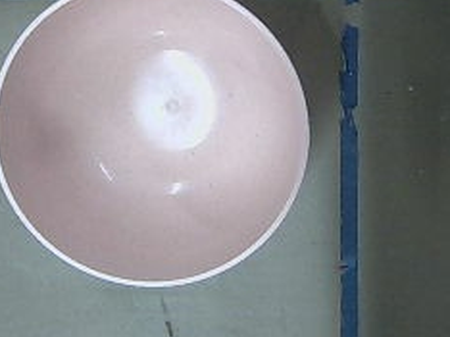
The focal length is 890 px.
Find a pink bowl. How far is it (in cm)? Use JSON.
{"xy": [152, 114], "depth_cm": 47.2}
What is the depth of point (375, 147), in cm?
48.2
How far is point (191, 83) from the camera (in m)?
0.468
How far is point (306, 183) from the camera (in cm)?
48.6
